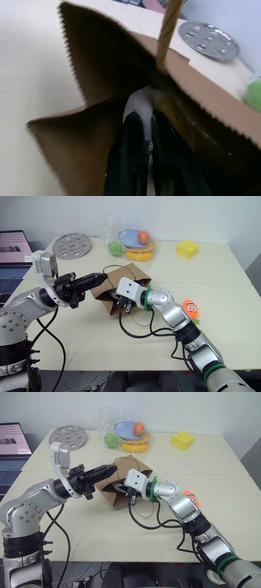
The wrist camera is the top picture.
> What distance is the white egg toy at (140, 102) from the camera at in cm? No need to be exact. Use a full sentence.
The estimated depth of the white egg toy at (140, 102) from the camera is 9 centimeters.
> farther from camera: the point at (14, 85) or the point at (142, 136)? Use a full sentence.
Comparing the point at (142, 136) and the point at (14, 85), the more distant object is the point at (14, 85).
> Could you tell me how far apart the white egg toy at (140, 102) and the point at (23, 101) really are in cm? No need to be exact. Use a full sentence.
The distance of the white egg toy at (140, 102) from the point at (23, 101) is about 17 centimeters.
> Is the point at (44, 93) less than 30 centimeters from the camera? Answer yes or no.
yes
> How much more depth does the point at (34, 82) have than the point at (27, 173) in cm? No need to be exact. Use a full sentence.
The extra depth of the point at (34, 82) over the point at (27, 173) is 7 centimeters.
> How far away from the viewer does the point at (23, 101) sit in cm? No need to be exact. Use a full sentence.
From the viewpoint of this photo, the point at (23, 101) is 19 centimeters away.
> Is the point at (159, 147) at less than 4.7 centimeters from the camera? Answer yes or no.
no
